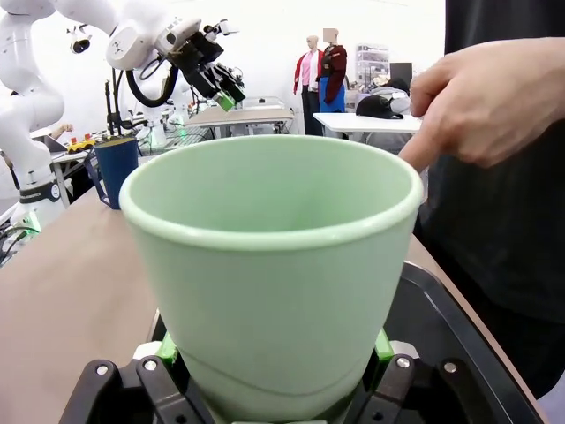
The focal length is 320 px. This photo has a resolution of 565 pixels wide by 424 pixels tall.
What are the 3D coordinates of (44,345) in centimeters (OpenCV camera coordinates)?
(-23.2, 12.3, 22.9)

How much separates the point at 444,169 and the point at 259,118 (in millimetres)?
1367

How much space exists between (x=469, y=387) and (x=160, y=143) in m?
1.871

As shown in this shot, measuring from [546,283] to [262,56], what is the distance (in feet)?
14.456

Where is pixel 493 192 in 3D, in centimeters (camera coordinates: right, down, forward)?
(23.4, -3.0, 30.1)

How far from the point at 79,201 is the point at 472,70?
0.684 m

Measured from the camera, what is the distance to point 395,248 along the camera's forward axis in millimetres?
67

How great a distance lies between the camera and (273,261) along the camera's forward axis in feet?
0.183

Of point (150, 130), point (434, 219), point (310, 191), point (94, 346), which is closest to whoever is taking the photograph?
point (310, 191)

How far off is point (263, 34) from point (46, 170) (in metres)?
3.963

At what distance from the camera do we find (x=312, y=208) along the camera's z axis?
129 mm

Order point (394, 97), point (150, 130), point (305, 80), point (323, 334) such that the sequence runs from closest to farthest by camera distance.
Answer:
point (323, 334) → point (394, 97) → point (150, 130) → point (305, 80)

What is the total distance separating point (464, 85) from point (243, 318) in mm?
196

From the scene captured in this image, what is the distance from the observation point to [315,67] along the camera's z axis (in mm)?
3714

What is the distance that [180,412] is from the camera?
72mm

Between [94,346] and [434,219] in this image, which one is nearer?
[94,346]

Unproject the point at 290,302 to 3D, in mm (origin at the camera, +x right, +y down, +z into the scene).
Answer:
(1, 17, 62)

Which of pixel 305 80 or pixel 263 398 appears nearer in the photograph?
pixel 263 398

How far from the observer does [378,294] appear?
0.236 ft

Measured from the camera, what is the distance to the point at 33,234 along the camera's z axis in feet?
2.145

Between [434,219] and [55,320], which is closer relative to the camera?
[55,320]

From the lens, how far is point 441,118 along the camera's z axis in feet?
0.600

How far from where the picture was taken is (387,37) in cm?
420.5
